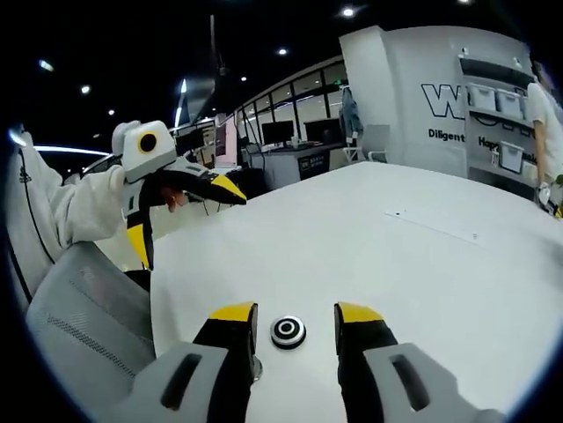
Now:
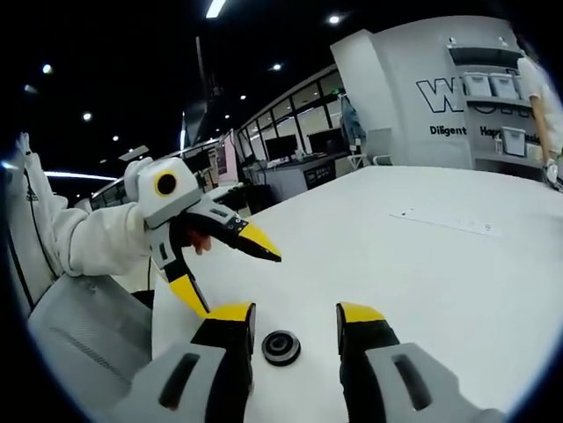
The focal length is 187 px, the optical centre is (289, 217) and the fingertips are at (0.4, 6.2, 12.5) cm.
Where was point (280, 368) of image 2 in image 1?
[287, 352]
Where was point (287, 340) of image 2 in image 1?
[294, 325]
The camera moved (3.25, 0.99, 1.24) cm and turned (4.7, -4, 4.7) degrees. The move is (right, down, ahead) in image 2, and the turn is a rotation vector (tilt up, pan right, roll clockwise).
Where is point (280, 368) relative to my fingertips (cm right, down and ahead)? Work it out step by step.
Match in image 1: (287, 352)
Lens distortion: too large to triangulate
Depth by eye ≈ 15.3 cm
Right of the camera ≈ -0.9 cm
Down from the camera ≈ 16.4 cm
Offset = (right, down, depth) - fingertips = (-0.9, 16.4, 15.3) - (0.4, 6.2, 12.5) = (-1.3, 10.2, 2.8) cm
Between the fingers? no
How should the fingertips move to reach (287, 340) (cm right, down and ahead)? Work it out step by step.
Match in image 1: (294, 325)
Lens distortion: too large to triangulate
Depth by eye ≈ 17.1 cm
Right of the camera ≈ -0.2 cm
Down from the camera ≈ 13.4 cm
Offset = (right, down, depth) - fingertips = (-0.2, 13.4, 17.1) - (0.4, 6.2, 12.5) = (-0.6, 7.2, 4.6) cm
Between the fingers? no
